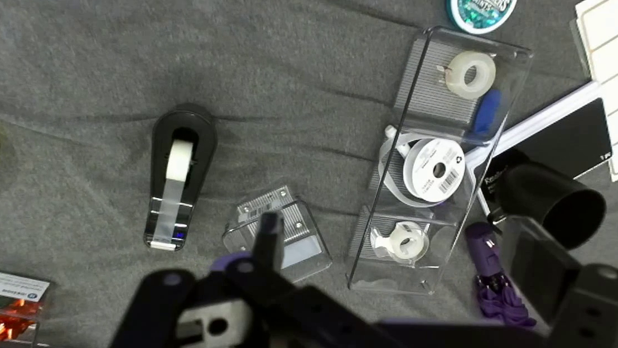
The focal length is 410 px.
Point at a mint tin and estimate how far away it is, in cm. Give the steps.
Pixel: (481, 5)
Endpoints: (447, 8), (513, 8)
Size in pixels = 513 - 447 = 66 px
Physical size ~ 7.6 cm
Depth = focal length * physical size / size in pixels = 410 * 7.6 / 66 = 47.2 cm
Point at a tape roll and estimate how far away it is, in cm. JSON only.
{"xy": [470, 75], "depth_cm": 50.7}
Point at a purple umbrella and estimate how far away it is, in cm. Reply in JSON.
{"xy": [499, 284], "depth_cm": 61.9}
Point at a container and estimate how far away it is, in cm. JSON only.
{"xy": [454, 129], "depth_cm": 53.7}
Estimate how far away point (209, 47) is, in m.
0.443
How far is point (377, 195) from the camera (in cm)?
49.3
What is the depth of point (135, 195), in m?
0.499
